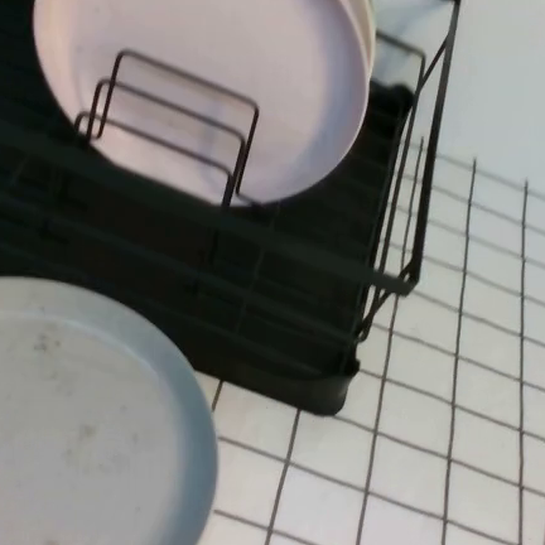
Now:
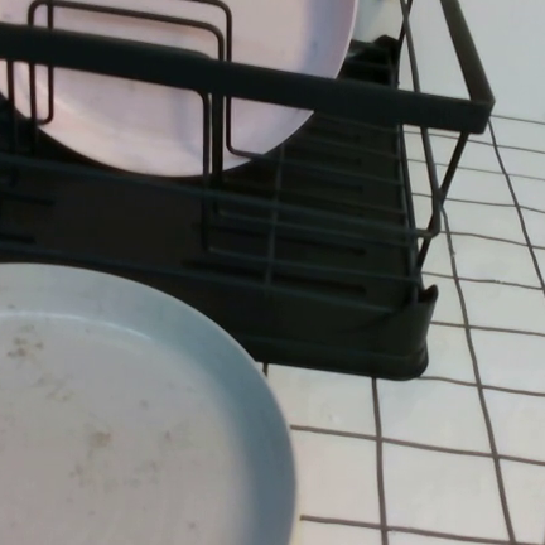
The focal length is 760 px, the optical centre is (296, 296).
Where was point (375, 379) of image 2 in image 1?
[300, 410]
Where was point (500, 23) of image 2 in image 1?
[504, 99]
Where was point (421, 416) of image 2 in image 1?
[323, 451]
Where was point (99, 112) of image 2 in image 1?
[140, 132]
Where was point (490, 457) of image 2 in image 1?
[362, 491]
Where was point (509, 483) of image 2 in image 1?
[368, 514]
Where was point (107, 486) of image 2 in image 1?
[87, 466]
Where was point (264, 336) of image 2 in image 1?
[225, 364]
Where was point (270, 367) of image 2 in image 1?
[224, 385]
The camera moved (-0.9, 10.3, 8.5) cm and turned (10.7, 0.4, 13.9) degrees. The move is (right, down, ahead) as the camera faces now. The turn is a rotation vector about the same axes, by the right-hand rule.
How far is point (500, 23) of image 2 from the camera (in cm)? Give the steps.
Same point in image 1: (504, 99)
Lens distortion: small
Without the rotation = (504, 99) rotated by (-10.7, -0.4, -13.9) degrees = (456, 203)
Parallax in y = 203 - 23 = 180 px
Pixels from centre = 203 - 296 = -93 px
Depth = (focal length · move down - pixels from centre · move ahead) / parallax = (760 · 10.3 - (-93) · 8.5) / 180 = (7828 - (-790.5)) / 180 = 8618.5 / 180 = 47.9 cm
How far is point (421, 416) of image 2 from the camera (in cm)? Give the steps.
Same point in image 1: (323, 451)
Lens distortion: small
Without the rotation = (323, 451) rotated by (-10.7, -0.4, -13.9) degrees = (375, 594)
Parallax in y = 594 - 416 = 178 px
Pixels from centre = 594 - 296 = 298 px
Depth = (focal length · move down - pixels from centre · move ahead) / parallax = (760 · 10.3 - 298 · 8.5) / 178 = (7828 - 2533) / 178 = 5295 / 178 = 29.7 cm
